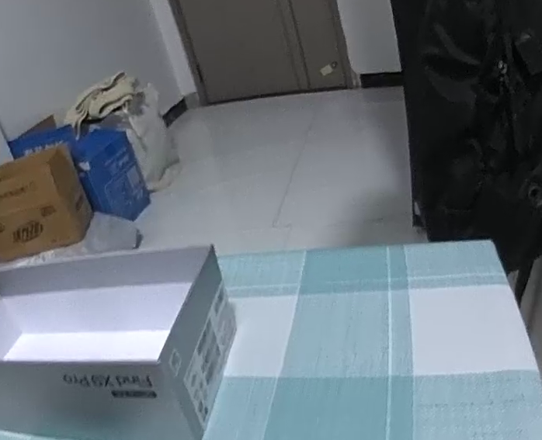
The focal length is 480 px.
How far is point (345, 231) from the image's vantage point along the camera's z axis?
47.28 inches

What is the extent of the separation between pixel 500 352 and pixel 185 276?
18.8 cm

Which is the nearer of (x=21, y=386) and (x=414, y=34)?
(x=21, y=386)

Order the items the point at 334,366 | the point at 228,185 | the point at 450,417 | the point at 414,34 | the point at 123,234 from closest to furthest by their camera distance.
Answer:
the point at 450,417 < the point at 334,366 < the point at 414,34 < the point at 123,234 < the point at 228,185

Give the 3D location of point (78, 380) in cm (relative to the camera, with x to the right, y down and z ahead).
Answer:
(-8.9, 7.3, 20.0)

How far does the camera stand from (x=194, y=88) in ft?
8.519

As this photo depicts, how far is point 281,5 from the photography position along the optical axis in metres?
2.289

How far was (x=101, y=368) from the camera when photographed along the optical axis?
0.636 feet

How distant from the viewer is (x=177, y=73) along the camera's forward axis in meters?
2.541

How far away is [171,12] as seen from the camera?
2.368 meters

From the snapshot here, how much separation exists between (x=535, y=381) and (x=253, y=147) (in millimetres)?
1703

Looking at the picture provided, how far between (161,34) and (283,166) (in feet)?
4.242

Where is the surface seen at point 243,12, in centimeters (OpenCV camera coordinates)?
(-10.1, -109.9, 234.5)

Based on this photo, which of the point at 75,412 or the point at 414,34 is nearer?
the point at 75,412

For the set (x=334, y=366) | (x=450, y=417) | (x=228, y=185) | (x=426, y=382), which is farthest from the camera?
(x=228, y=185)

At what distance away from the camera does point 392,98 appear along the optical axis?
7.200ft

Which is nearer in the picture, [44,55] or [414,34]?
[414,34]

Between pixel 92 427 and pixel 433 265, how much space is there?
239 millimetres

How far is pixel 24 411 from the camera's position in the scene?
0.735 feet

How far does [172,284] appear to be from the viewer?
28.6 cm

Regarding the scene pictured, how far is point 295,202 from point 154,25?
5.025 ft

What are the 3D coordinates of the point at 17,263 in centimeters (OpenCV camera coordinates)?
(-64.8, 9.1, 110.9)

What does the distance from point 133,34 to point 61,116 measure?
0.775 meters
